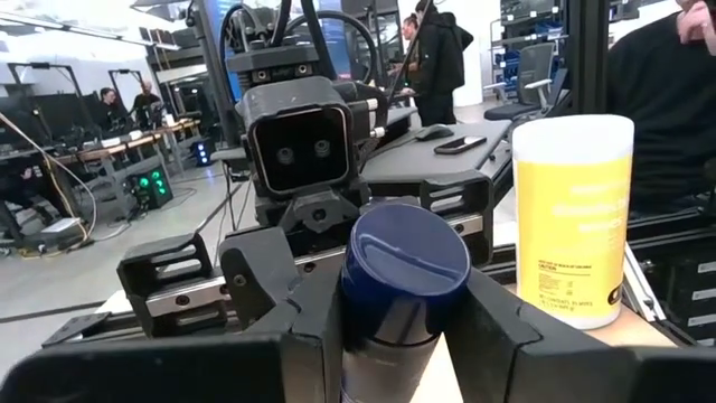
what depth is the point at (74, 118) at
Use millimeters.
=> 3983 mm or so.
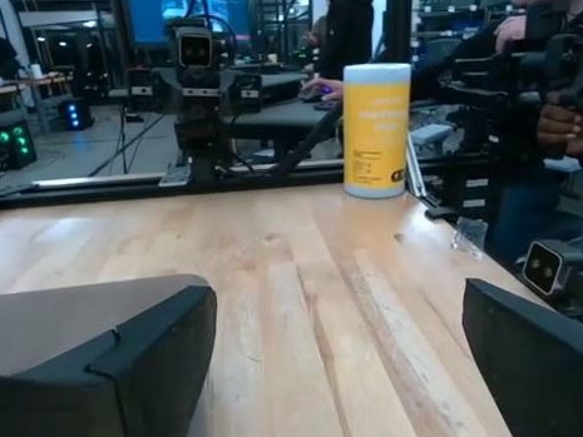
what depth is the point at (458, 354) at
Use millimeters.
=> 329 mm or so.
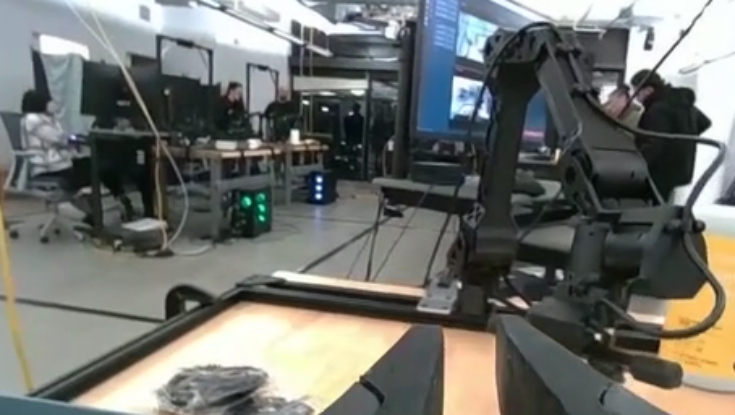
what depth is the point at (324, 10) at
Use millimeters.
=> 6058 mm or so.
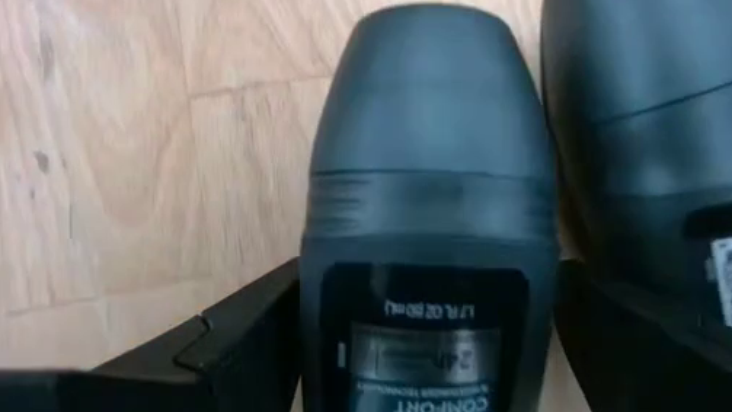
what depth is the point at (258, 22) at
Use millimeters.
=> 120 mm or so.
